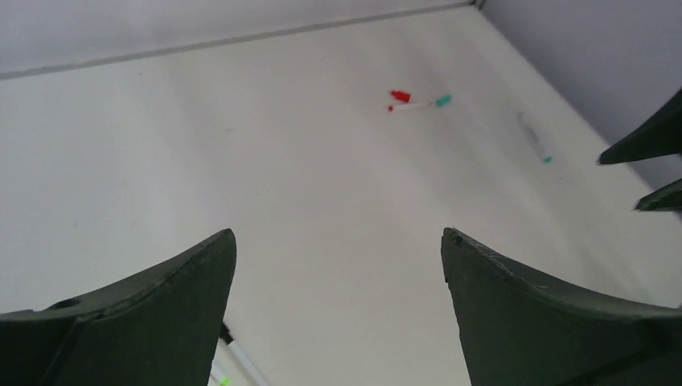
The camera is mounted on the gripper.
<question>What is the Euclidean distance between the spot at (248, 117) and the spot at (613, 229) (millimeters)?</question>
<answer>614 mm</answer>
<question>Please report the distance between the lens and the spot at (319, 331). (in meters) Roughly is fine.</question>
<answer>0.40 m</answer>
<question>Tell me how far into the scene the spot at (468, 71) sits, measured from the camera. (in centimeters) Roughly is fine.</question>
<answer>68 cm</answer>
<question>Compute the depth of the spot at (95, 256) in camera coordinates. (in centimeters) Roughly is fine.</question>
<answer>39 cm</answer>
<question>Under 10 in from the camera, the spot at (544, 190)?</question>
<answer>no</answer>
